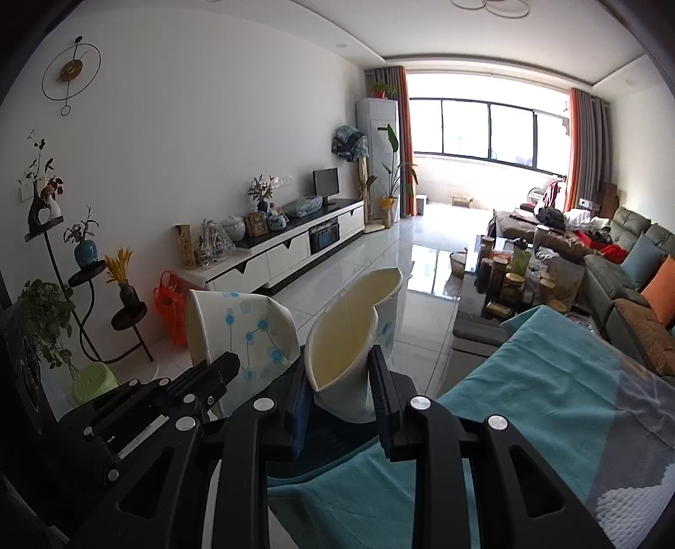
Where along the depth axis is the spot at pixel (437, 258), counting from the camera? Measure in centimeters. 236.3 cm
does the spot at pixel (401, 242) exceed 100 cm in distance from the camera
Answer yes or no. yes
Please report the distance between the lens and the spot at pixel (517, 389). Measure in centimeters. 22.0 cm
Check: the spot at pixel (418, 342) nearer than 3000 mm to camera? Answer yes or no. yes
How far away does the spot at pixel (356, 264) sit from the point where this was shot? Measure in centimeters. 231.0 cm
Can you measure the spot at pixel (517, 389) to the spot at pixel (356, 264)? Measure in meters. 2.121 m
